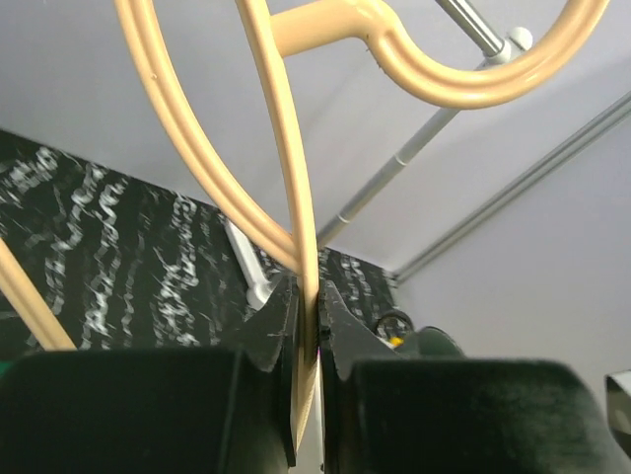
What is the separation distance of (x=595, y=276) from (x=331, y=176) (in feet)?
1.885

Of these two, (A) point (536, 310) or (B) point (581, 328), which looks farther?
(A) point (536, 310)

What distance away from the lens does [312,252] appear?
11.6 centimetres

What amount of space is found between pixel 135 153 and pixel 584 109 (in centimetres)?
92.0

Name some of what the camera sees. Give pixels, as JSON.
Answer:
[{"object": "hanger", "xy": [279, 118]}]

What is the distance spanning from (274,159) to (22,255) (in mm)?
438

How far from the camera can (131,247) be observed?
0.630 metres

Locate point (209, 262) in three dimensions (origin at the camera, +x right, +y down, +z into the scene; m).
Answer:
(-0.200, 0.040, 0.717)

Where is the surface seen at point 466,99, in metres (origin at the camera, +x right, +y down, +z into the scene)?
(0.039, -0.037, 0.100)

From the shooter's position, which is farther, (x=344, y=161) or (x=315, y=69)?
(x=344, y=161)

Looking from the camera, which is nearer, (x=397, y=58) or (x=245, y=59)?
(x=397, y=58)

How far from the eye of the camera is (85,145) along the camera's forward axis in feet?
2.173

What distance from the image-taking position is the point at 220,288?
692 millimetres

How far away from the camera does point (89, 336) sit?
19.81 inches

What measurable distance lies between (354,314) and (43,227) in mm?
609

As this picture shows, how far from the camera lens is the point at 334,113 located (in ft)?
2.308

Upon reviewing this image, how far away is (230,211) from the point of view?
0.108m

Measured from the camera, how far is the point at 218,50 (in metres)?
0.582
